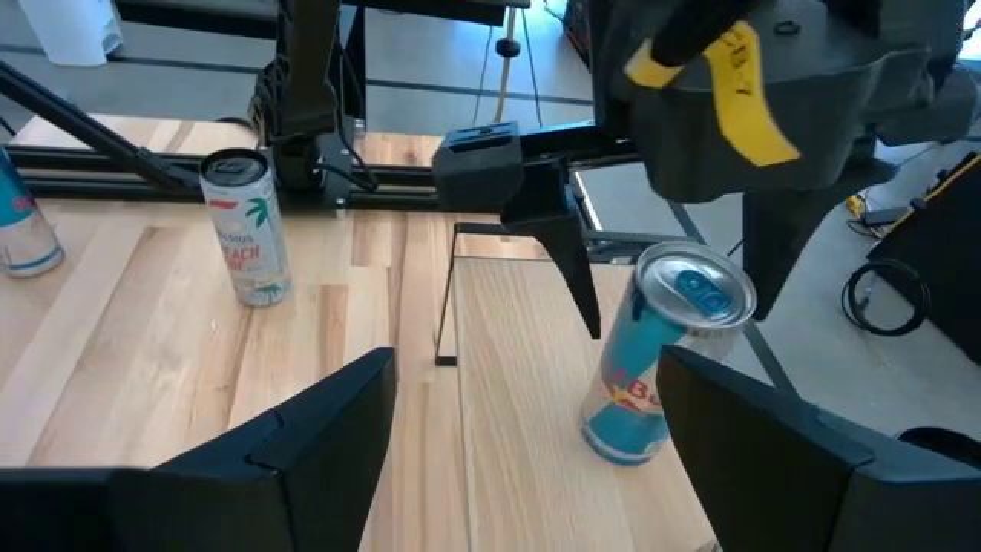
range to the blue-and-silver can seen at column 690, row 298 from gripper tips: 13.7 centimeters
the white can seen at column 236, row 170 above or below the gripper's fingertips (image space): above
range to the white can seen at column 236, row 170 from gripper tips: 39.6 centimeters
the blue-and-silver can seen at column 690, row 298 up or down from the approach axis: down
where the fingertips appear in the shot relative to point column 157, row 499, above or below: above
